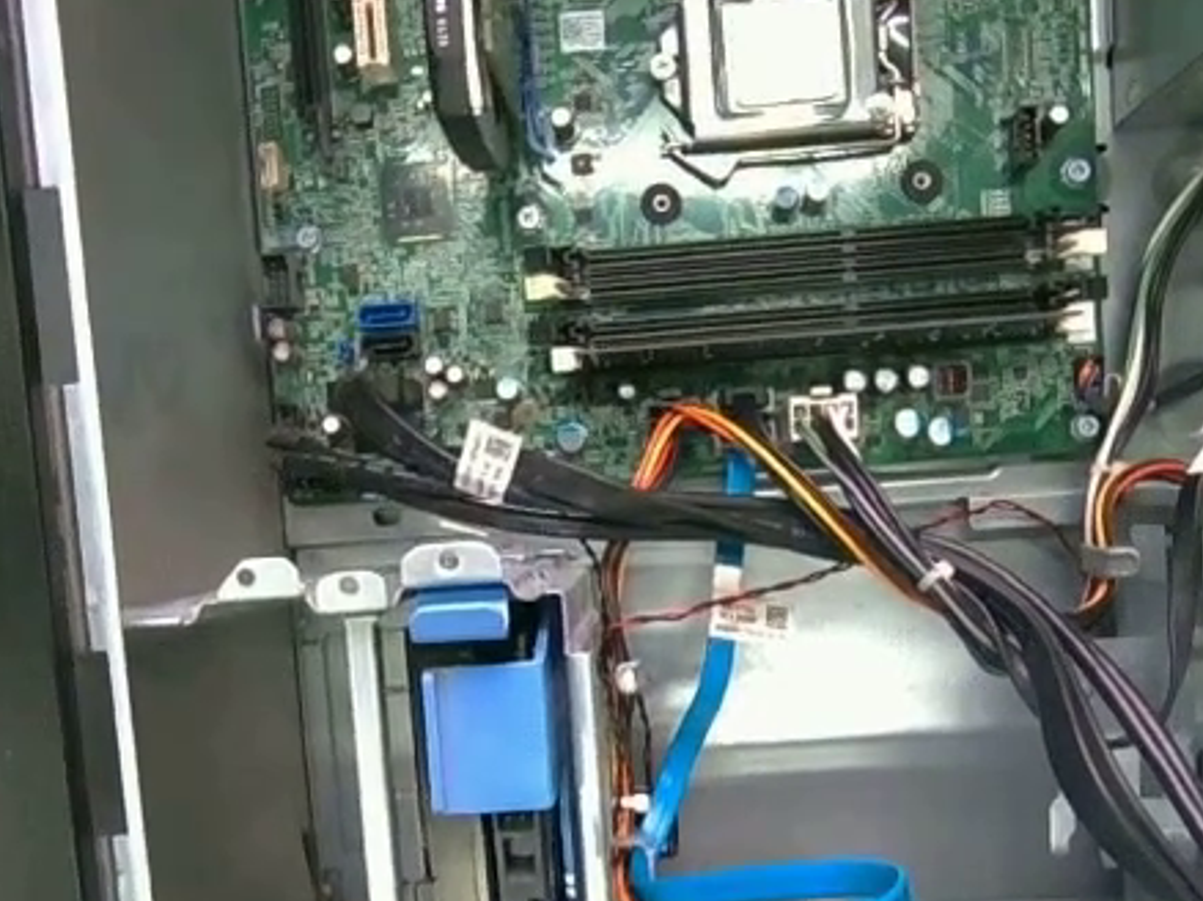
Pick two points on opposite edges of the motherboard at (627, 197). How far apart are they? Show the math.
Physical size ≈ 24.6 cm
Edges: (256, 197), (1100, 197)
Size in pixels = 1100 - 256 = 844 px
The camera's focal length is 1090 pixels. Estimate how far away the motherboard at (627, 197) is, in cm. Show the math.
Distance from the camera = focal length · physical size / size in pixels = 1090 · 24.6 / 844 = 31.8 cm
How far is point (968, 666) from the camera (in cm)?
34.3
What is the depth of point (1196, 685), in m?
0.28
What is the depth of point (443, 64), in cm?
25.2
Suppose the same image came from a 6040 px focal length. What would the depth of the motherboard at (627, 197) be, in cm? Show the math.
Distance from the camera = focal length · physical size / size in pixels = 6040 · 24.6 / 844 = 176.0 cm
